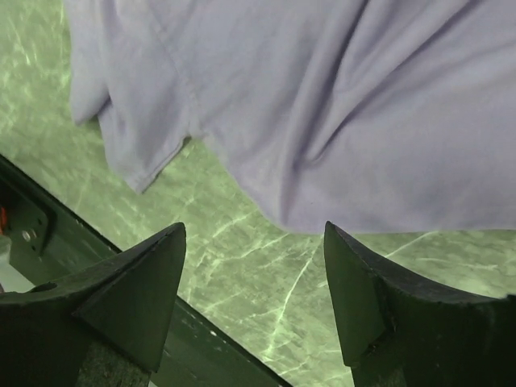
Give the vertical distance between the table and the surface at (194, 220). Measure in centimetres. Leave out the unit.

0.0

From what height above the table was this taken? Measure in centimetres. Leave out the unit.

22.2

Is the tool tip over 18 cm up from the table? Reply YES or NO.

NO

